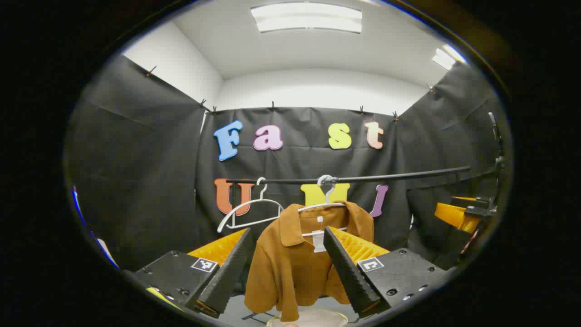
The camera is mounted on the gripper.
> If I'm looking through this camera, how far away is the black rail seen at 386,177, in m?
0.315 m
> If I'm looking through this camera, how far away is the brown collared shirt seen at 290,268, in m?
0.294 m
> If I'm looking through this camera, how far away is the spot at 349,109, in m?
1.130 m
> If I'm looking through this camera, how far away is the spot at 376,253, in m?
0.077 m
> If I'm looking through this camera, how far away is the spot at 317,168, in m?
0.950 m
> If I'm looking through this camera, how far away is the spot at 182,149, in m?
0.836 m
